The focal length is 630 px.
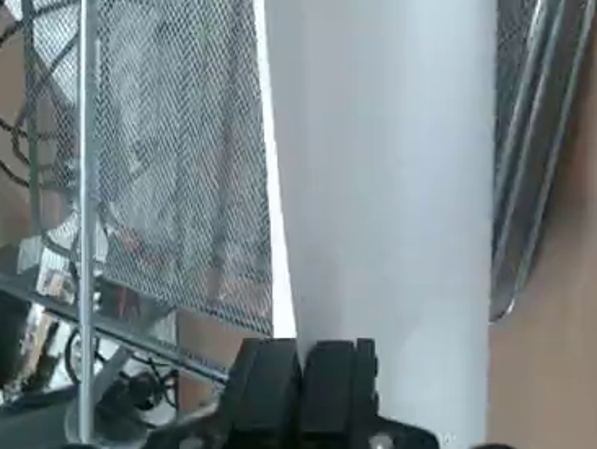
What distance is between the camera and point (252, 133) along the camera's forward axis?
1.164ft

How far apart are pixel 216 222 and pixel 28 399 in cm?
50.7

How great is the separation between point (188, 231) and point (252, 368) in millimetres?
269

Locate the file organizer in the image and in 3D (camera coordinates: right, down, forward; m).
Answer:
(129, 102), at (-0.102, -0.075, 0.387)

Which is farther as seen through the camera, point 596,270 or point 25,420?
point 25,420

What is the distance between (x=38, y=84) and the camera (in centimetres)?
42.0

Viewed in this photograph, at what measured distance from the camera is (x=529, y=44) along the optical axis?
0.27 m

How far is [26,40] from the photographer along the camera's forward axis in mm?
409

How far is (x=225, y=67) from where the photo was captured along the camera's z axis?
0.35 metres

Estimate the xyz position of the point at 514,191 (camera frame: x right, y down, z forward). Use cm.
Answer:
(12.5, -1.9, 35.7)

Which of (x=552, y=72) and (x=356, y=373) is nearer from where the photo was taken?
(x=356, y=373)

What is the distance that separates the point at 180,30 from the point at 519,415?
39.8cm

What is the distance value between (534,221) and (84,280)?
0.942ft

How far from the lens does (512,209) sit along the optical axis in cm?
36.4

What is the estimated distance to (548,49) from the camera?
1.040 ft

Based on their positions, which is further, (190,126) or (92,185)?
(190,126)

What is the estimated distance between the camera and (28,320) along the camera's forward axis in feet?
2.45

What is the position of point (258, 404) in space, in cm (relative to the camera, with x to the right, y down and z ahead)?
(-0.7, 3.4, 12.5)
